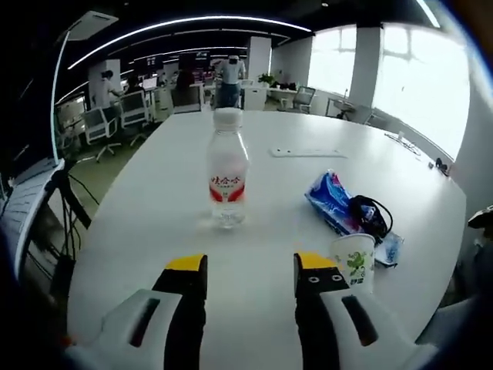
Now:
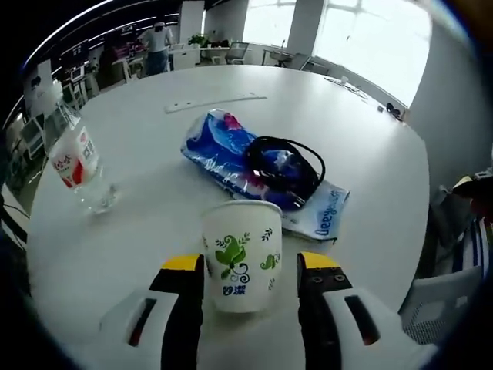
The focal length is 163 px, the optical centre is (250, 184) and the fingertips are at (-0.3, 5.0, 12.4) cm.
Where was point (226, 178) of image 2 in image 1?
[337, 220]
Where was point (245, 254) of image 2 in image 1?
[364, 262]
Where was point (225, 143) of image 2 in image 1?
[335, 196]
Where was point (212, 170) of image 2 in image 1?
[327, 213]
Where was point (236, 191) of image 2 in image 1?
[342, 230]
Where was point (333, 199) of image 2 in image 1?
[394, 242]
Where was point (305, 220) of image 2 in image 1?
[379, 252]
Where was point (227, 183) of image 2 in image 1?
[337, 224]
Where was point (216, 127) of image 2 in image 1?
[329, 183]
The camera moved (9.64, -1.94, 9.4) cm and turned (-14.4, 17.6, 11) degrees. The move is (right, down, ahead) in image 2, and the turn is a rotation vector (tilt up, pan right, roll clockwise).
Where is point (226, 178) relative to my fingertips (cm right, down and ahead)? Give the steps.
In image 1: (337, 220)
Lens distortion: too large to triangulate
Depth by eye ≈ 19.0 cm
Right of the camera = (x - centre x) * depth / focal length = (226 - 250) * 19.0 / 163 = -2.8 cm
Down from the camera = (y - centre y) * depth / focal length = (178 - 184) * 19.0 / 163 = -0.7 cm
Offset = (right, down, depth) - fingertips = (-2.8, -0.7, 19.0) - (-0.3, 5.0, 12.4) = (-2.5, -5.7, 6.6) cm
Would the fingertips close on that exact spot? no
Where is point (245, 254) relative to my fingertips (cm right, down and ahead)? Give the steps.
In image 1: (364, 262)
Lens distortion: too large to triangulate
Depth by eye ≈ 9.9 cm
Right of the camera ≈ -0.4 cm
Down from the camera ≈ 4.6 cm
Offset = (right, down, depth) - fingertips = (-0.4, 4.6, 9.9) - (-0.3, 5.0, 12.4) = (-0.1, -0.4, -2.5) cm
Would the fingertips close on that exact spot? yes
